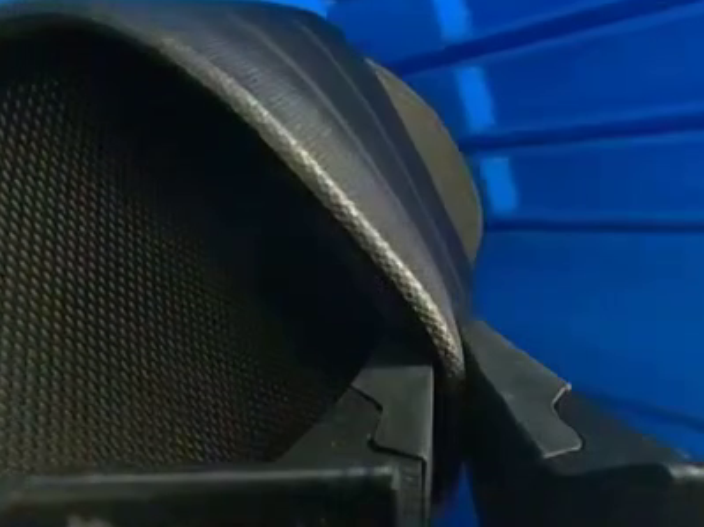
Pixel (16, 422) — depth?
4.7 in.
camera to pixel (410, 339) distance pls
3.5 in.
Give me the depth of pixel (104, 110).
5.0 in.
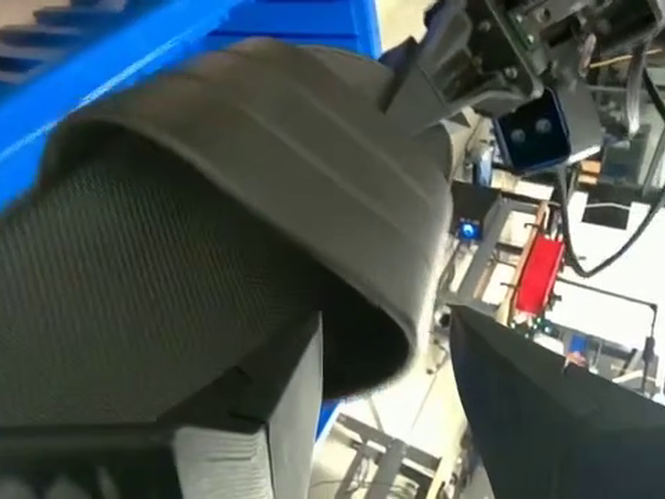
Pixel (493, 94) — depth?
8.2 in.
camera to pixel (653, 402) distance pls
2.4 in.
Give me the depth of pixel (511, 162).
10.5 in.
